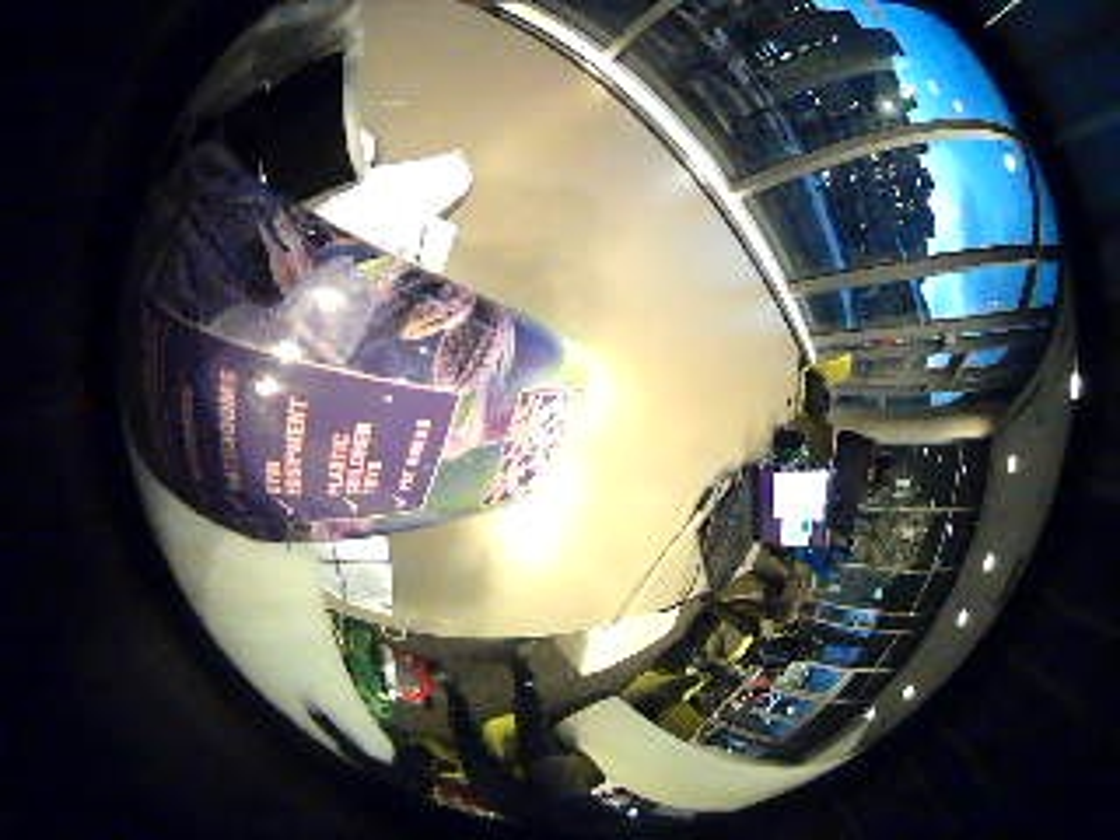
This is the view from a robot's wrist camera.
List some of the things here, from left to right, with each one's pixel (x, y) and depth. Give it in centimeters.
1. white paper: [397, 208]; 19.6 cm
2. computer monitor: [792, 505]; 54.7 cm

